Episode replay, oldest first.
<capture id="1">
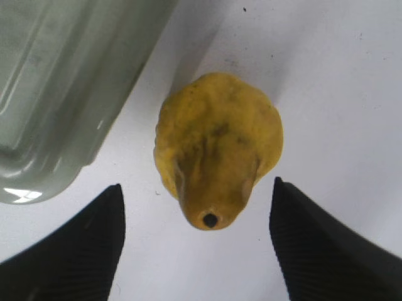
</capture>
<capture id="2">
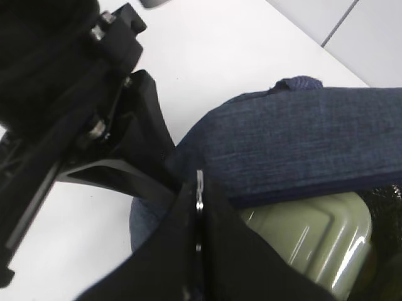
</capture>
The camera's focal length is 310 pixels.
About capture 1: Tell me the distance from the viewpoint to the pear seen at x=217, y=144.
The camera is 13.3 cm from the pear seen at x=217, y=144.
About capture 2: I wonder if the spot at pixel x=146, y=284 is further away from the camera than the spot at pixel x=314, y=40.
no
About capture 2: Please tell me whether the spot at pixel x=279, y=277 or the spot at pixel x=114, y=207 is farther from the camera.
I'd go with the spot at pixel x=114, y=207.
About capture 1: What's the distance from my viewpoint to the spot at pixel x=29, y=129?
Roughly 17.5 cm from the viewpoint.
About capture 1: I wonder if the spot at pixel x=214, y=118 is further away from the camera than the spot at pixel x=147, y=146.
no
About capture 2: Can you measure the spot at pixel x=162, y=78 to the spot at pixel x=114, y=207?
Around 18.8 cm.
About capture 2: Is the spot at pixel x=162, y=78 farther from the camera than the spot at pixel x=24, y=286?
yes
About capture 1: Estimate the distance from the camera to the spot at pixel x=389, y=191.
Roughly 25.0 cm.
